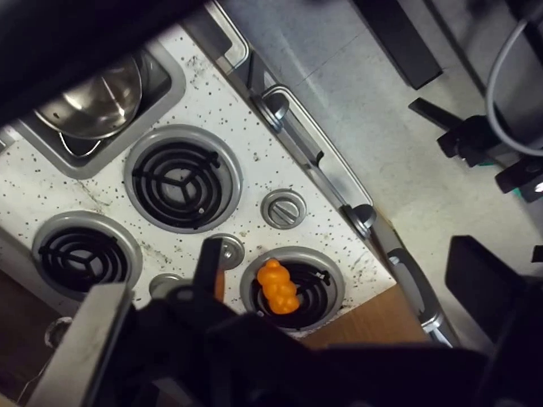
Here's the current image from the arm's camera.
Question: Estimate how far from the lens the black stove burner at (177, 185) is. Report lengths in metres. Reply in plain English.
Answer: From the viewpoint of this photo, the black stove burner at (177, 185) is 0.480 metres away.

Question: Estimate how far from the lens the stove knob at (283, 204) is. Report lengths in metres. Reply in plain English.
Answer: From the viewpoint of this photo, the stove knob at (283, 204) is 0.490 metres away.

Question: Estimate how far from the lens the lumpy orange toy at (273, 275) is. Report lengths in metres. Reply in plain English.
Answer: From the viewpoint of this photo, the lumpy orange toy at (273, 275) is 0.499 metres away.

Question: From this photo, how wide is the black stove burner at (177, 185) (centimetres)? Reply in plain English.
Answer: The true width of the black stove burner at (177, 185) is 9.9 centimetres.

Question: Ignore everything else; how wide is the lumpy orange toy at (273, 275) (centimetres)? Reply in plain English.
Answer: The real width of the lumpy orange toy at (273, 275) is roughly 3.6 centimetres.

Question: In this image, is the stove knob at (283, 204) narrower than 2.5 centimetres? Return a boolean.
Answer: false

